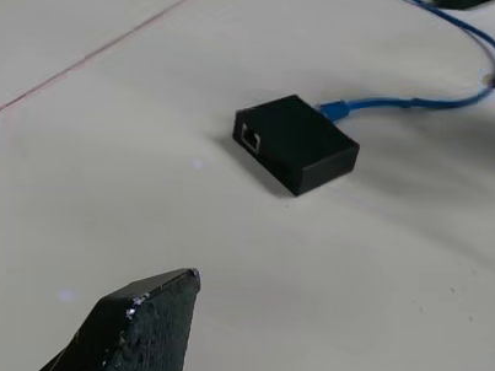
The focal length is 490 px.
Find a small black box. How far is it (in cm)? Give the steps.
Pixel: (294, 141)
Edges: (256, 106), (334, 177)
Apparent size = √((334 - 256)² + (177 - 106)²) = 105 px
True size ≈ 5.9 cm
Distance = focal length · true size / apparent size = 490 · 5.9 / 105 = 27.5 cm
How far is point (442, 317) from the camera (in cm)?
21.0
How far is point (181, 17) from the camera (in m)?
0.336
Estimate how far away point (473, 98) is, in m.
0.348
